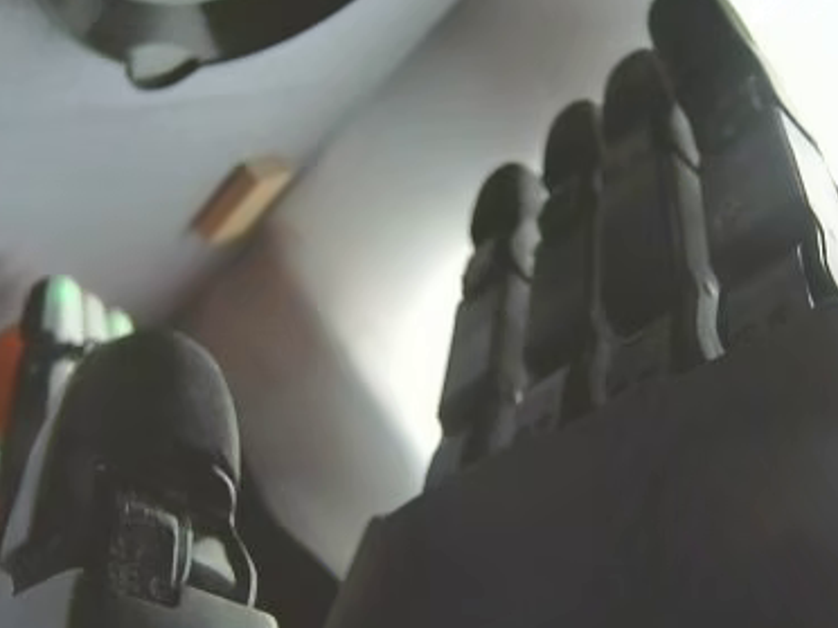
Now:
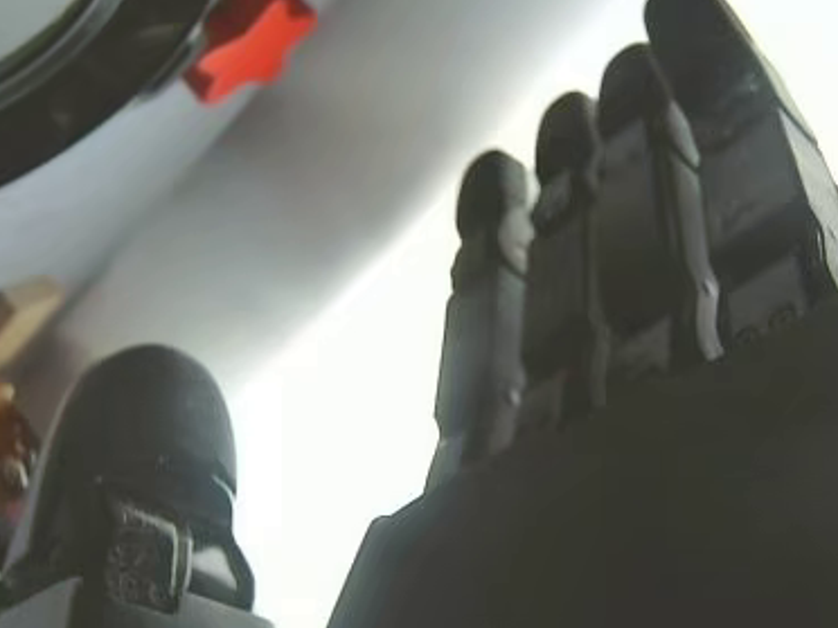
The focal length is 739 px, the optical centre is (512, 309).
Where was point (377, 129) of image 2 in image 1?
[588, 15]
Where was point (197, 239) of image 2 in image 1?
[406, 128]
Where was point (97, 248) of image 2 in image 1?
[321, 132]
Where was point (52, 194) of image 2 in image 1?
[304, 66]
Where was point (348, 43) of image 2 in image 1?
out of view
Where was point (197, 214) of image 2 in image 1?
[408, 103]
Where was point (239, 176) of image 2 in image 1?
[450, 65]
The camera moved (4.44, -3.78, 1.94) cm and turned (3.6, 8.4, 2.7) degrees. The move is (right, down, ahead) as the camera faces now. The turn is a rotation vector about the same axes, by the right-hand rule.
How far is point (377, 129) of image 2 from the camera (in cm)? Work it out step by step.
Same point in image 1: (588, 15)
Lens distortion: small
Corrected for the turn = (588, 15) rotated by (-3.6, -8.4, -2.7) degrees = (466, 68)
Shift in x = 466 - 377 = 89 px
Pixels from centre = 466 - 512 = -46 px
Depth = (focal length · move right - pixels from centre · move ahead) / shift = (739 · 4.44 - (-46) · 1.94) / 89 = (3281.16 - (-89.24)) / 89 = 3370.4 / 89 = 37.9 cm
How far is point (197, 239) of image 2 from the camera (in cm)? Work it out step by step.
Same point in image 1: (406, 128)
Lens distortion: small
Corrected for the turn = (406, 128) rotated by (-3.6, -8.4, -2.7) degrees = (287, 179)
Shift in x = 287 - 197 = 90 px
Pixels from centre = 287 - 512 = -225 px
Depth = (focal length · move right - pixels from centre · move ahead) / shift = (739 · 4.44 - (-225) · 1.94) / 90 = (3281.16 - (-436.5)) / 90 = 3717.66 / 90 = 41.3 cm
